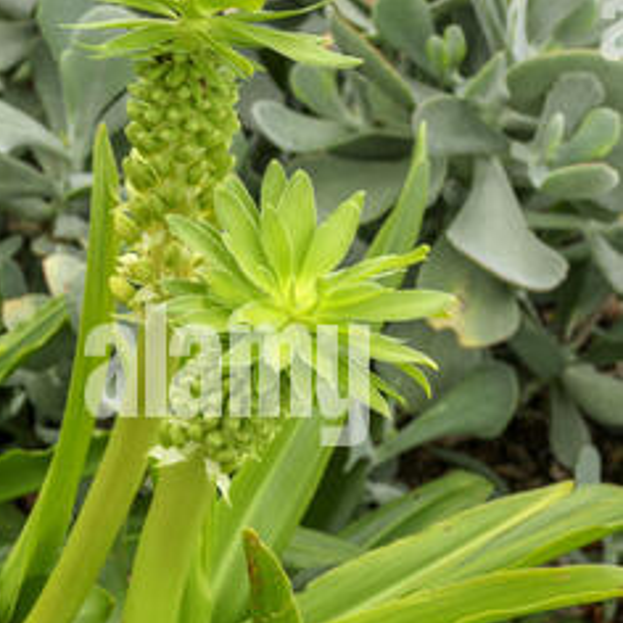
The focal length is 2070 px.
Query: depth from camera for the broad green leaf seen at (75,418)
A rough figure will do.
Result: ~99 centimetres
